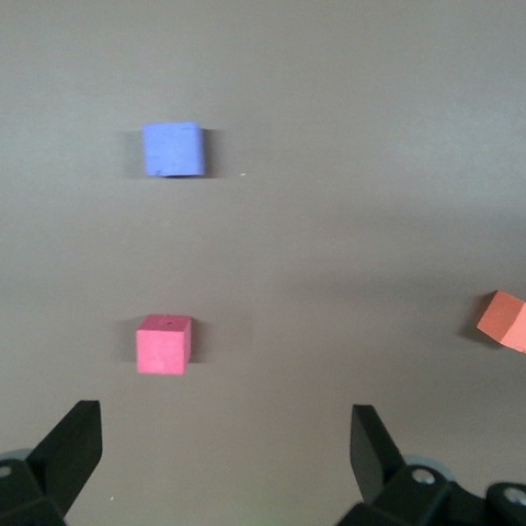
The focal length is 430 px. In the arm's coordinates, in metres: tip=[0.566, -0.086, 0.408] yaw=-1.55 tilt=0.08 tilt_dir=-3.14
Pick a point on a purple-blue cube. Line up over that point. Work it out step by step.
Purple-blue cube: at (173, 145)
Spot straight below the gripper: (246, 261)
Offset right in the picture ≈ -0.079 m
Offset up in the picture ≈ 0.146 m
Picture right, in the arm's axes = (cos(yaw), sin(yaw)) = (cos(-1.55), sin(-1.55)) = (0.021, -1.000)
Picture up, in the arm's axes = (-sin(yaw), cos(yaw)) = (1.000, 0.021)
Move = offset right × picture right + offset up × picture up = -0.079 × (0.021, -1.000) + 0.146 × (1.000, 0.021) = (0.144, 0.082) m
Goal = tip + move = (0.566, -0.086) + (0.144, 0.082) = (0.710, -0.004) m
Length of the move = √(0.144² + 0.082²) = 0.166 m
Already lined up (within 0.02 m)? 0.166 ≥ 0.02, so no
